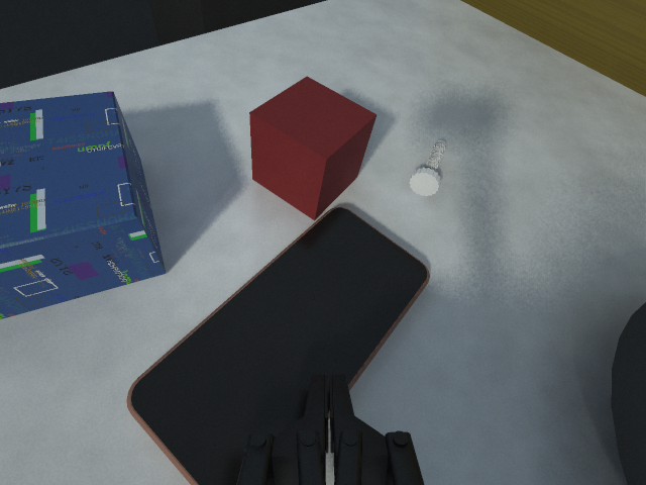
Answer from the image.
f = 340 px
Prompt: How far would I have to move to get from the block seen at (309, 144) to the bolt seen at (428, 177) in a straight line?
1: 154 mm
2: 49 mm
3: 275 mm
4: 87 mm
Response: 4

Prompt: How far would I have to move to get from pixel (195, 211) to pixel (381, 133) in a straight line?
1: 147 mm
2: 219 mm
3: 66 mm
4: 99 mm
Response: 1

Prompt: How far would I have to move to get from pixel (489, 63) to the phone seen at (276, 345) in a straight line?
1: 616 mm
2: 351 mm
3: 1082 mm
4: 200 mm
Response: 2

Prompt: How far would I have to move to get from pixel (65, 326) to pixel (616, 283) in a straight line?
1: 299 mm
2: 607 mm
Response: 1

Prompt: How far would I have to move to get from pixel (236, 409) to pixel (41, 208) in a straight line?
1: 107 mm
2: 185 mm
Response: 1

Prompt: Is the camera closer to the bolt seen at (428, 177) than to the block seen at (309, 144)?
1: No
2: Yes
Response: 1

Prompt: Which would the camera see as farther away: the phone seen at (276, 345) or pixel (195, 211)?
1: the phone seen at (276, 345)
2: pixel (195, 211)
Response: 2

